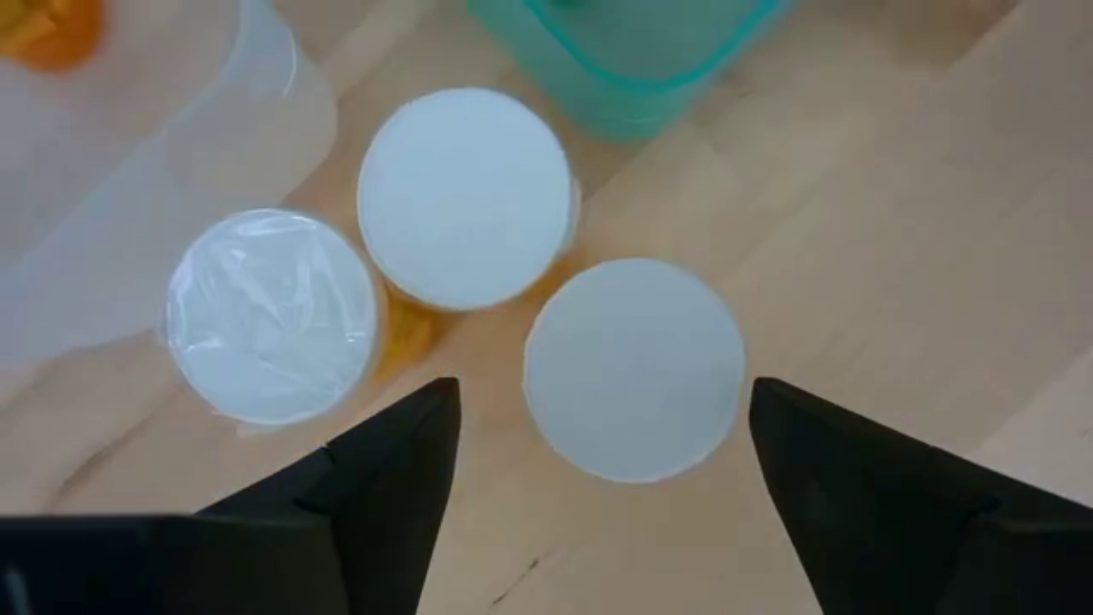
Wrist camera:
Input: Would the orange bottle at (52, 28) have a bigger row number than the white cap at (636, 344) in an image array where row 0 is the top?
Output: No.
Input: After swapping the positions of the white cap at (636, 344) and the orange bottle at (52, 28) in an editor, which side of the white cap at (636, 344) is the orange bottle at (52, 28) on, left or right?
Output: Right.
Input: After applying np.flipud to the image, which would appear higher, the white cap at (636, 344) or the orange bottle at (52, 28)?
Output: The white cap.
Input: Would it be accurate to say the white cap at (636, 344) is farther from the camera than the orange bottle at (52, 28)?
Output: No.
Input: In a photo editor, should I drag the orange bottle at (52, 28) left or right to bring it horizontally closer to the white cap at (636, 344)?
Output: Right.
